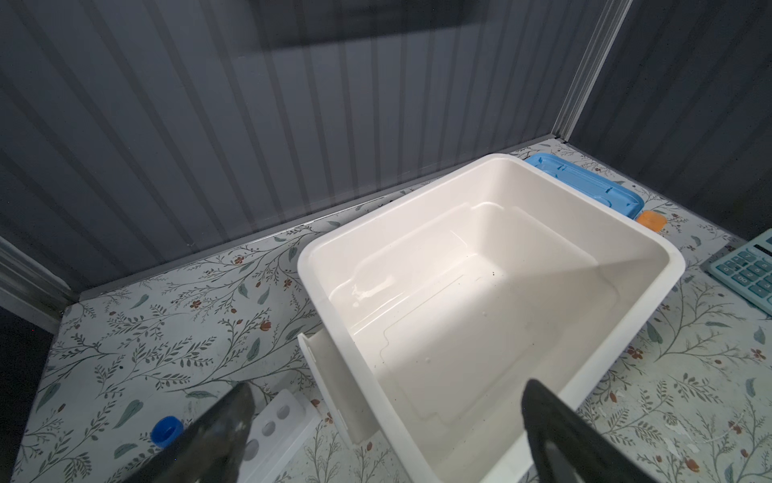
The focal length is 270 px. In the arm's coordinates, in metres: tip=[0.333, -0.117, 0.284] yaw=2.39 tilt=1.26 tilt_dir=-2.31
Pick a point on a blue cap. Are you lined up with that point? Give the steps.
Blue cap: pixel (167, 428)
Spot straight below the gripper: (391, 456)
Gap right in the image ≈ -0.149 m
Gap up in the image ≈ 0.016 m
Image right, in the arm's axes = (cos(yaw), sin(yaw)) = (cos(2.39), sin(2.39)) = (-0.731, 0.683)
Image up, in the arm's axes = (-sin(yaw), cos(yaw)) = (-0.683, -0.731)
Move = gap right × image right + gap up × image up = -0.149 × (-0.731, 0.683) + 0.016 × (-0.683, -0.731) = (0.098, -0.113) m
Target = tip + move = (0.333, -0.117) + (0.098, -0.113) = (0.431, -0.230) m
Distance to move = √(0.098² + (-0.113)²) = 0.150 m
Lined up (within 0.02 m)? 0.150 ≥ 0.02, so no
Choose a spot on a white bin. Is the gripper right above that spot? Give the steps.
White bin: pixel (491, 282)
Spot straight below the gripper: (391, 456)
Gap right in the image ≈ 0.169 m
Gap up in the image ≈ 0.240 m
Image right, in the arm's axes = (cos(yaw), sin(yaw)) = (cos(2.39), sin(2.39)) = (-0.731, 0.683)
Image up, in the arm's axes = (-sin(yaw), cos(yaw)) = (-0.683, -0.731)
Move = gap right × image right + gap up × image up = 0.169 × (-0.731, 0.683) + 0.240 × (-0.683, -0.731) = (-0.287, -0.060) m
Target = tip + move = (0.333, -0.117) + (-0.287, -0.060) = (0.046, -0.177) m
Distance to move = √((-0.287)² + (-0.060)²) = 0.293 m
Lined up (within 0.02 m)? 0.293 ≥ 0.02, so no
